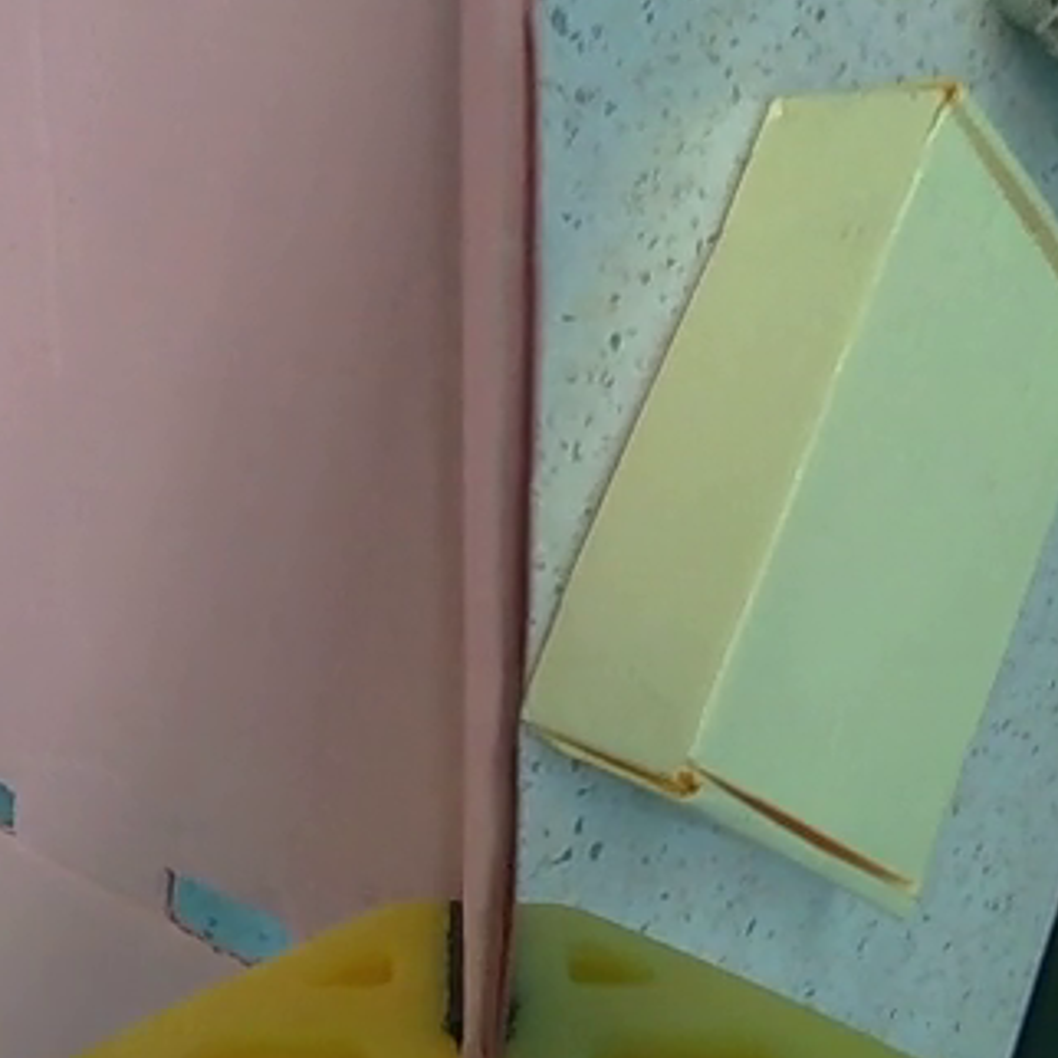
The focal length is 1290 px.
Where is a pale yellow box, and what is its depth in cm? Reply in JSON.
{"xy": [780, 632], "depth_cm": 24.1}
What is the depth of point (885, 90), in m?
0.264
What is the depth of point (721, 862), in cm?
31.2
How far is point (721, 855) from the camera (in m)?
0.311
